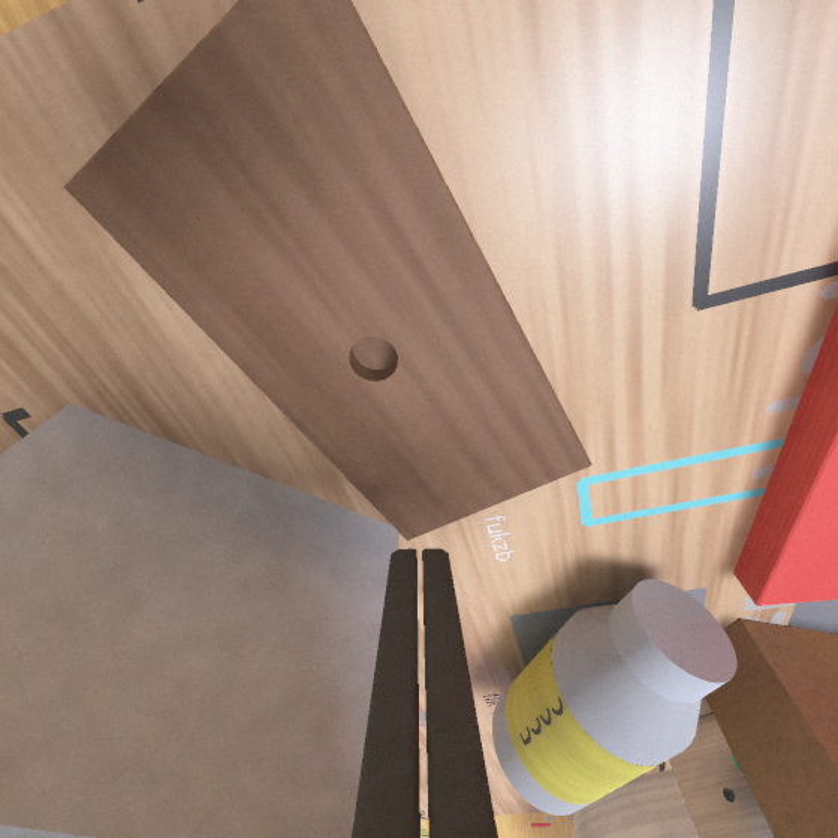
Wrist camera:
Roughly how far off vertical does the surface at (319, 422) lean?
90°
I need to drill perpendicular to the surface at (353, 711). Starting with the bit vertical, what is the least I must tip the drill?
90°
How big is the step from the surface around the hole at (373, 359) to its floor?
0.2 inches
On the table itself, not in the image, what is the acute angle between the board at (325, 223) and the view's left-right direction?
58°
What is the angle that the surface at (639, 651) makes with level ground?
64°
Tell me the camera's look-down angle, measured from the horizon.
56°
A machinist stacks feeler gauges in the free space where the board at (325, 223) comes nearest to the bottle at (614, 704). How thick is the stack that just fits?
1.9 inches
